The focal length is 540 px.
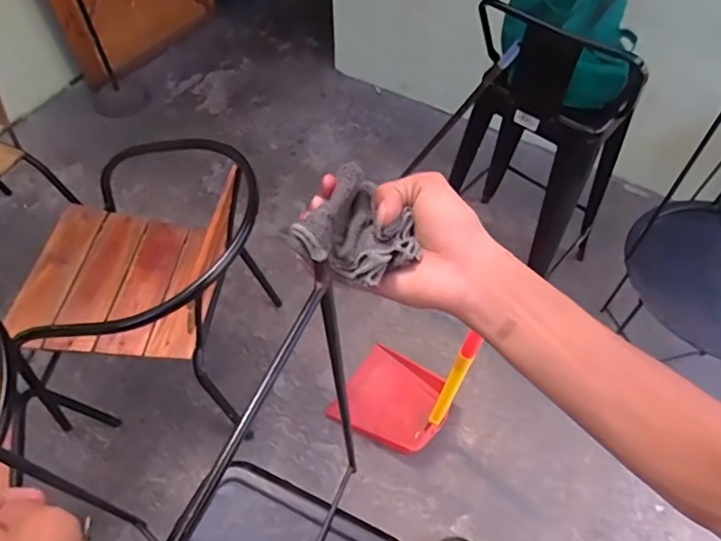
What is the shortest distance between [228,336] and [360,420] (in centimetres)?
50.7

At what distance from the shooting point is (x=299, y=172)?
2.111 meters

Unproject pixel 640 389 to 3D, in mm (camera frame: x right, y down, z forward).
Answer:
(184, 78, 351)

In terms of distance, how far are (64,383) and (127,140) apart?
3.865ft

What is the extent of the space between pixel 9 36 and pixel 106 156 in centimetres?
56.3

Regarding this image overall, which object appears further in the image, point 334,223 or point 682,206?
point 682,206

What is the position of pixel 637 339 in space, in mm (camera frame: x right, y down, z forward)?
(826, 206, 1600)

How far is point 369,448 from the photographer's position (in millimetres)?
1496

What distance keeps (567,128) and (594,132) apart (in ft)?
0.190

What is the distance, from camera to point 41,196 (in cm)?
200.1

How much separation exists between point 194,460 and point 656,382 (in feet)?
4.379

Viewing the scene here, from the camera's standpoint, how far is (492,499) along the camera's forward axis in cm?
141.8

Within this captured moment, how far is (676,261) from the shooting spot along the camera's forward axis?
4.042ft

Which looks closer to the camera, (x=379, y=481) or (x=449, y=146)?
(x=379, y=481)

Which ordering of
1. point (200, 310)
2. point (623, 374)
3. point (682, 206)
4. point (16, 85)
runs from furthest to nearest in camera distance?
point (16, 85) > point (682, 206) > point (200, 310) > point (623, 374)

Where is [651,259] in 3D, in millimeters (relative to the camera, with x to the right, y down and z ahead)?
(672, -25, 1239)

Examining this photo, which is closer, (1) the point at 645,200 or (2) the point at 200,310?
(2) the point at 200,310

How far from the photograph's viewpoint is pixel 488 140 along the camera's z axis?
223.5 centimetres

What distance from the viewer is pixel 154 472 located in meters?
1.449

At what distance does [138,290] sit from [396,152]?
1.216 m

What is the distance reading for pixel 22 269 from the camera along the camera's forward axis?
1876 millimetres

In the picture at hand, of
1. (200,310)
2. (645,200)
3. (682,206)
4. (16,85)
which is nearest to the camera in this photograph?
(200,310)

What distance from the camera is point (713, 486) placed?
0.346 m
